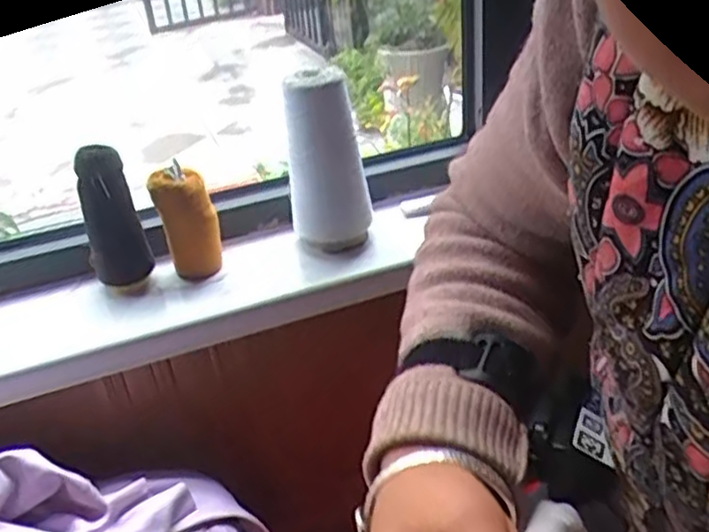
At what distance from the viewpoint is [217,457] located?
82.8 centimetres

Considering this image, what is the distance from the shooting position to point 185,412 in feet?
2.547

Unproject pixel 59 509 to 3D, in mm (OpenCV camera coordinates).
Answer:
(-240, 198, 574)

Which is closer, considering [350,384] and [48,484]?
[48,484]

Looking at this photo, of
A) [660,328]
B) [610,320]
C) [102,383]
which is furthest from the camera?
[102,383]

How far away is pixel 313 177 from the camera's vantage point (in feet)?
2.423

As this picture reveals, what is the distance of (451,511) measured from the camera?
24.6cm

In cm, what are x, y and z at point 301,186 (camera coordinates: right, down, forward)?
(-5.5, -8.3, 74.1)

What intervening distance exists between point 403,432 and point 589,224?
0.117m

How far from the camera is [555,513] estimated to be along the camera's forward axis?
303 mm

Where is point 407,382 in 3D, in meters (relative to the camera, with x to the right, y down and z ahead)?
(0.025, 0.055, 0.332)

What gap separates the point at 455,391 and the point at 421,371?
2.3 cm

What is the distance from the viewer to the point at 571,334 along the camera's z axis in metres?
0.412

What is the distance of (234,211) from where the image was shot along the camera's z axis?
829mm

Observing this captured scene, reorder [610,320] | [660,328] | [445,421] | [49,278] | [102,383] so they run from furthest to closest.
1. [49,278]
2. [102,383]
3. [445,421]
4. [610,320]
5. [660,328]

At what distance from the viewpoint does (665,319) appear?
0.238 metres

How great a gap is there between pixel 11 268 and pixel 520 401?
2.158ft

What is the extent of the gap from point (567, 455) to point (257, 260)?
0.520 meters

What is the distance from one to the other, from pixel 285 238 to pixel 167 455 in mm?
277

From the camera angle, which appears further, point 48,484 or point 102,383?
point 102,383

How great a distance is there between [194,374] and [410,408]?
0.488m

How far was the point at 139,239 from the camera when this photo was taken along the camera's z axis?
81.4 centimetres

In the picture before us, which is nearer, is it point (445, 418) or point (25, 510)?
point (445, 418)
